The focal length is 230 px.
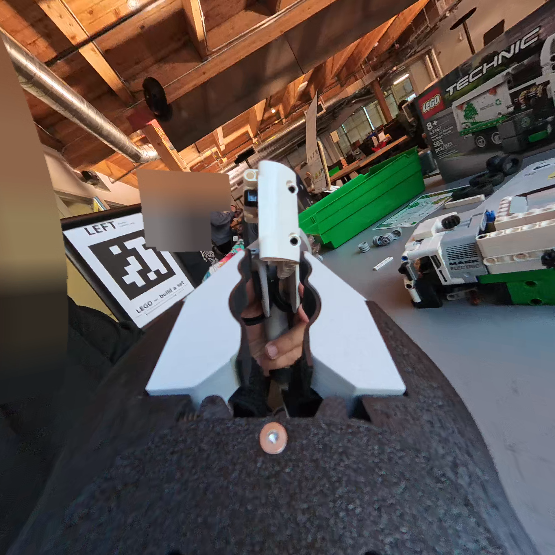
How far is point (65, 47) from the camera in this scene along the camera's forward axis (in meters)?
2.451

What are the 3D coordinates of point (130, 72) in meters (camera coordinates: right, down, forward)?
(-1.980, -2.771, 3.142)

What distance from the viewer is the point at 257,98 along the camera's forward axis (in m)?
3.802

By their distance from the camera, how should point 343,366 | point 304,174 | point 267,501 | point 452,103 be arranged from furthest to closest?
1. point 304,174
2. point 452,103
3. point 343,366
4. point 267,501

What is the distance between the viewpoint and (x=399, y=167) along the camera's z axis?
53.0 cm

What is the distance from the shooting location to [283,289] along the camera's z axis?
0.727ft

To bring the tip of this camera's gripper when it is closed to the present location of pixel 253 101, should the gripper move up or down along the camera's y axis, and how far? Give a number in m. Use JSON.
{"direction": "up", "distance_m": 2.855}

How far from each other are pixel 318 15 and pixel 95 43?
3234 millimetres

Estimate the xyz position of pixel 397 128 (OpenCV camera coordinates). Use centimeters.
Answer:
(221.9, -275.5, 431.3)

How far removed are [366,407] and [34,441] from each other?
0.985 ft

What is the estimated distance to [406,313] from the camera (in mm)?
241

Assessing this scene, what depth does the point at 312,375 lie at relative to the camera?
0.235 feet

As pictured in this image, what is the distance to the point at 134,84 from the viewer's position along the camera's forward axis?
330.6 cm

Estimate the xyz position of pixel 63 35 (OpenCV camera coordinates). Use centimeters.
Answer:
(-218.0, -246.3, 237.2)

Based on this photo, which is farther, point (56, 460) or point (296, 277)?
point (56, 460)

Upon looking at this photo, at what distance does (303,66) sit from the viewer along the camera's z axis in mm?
3797

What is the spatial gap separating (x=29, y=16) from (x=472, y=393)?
3927 mm

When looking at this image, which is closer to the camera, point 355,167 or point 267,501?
point 267,501

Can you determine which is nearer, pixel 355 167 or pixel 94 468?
pixel 94 468

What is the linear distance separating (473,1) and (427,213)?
7628 mm

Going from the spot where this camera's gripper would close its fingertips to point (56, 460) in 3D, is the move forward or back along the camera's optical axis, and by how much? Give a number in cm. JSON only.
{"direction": "forward", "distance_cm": 5.5}

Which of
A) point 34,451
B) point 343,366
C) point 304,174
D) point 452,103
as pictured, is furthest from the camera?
point 304,174

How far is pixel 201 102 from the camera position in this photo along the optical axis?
3.640 meters

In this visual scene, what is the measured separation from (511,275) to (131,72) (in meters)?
4.617

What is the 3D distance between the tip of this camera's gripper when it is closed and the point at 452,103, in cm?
52.7

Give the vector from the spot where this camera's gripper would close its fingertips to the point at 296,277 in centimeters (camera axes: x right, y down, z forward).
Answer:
(1.6, 1.5, 3.2)

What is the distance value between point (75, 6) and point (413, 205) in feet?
12.379
